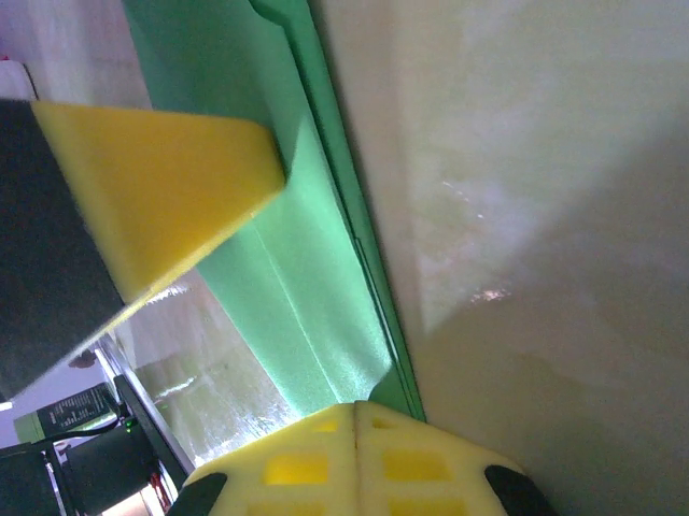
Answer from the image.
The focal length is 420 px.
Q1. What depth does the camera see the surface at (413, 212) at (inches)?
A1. 2.6 inches

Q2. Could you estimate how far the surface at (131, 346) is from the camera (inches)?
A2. 13.7 inches

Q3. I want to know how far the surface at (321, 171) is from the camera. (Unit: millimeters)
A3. 79 millimeters

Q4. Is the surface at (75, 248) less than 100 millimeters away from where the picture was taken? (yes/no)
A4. yes

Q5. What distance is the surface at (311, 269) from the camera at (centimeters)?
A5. 9.3 centimeters

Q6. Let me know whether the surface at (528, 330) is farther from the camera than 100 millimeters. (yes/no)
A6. no

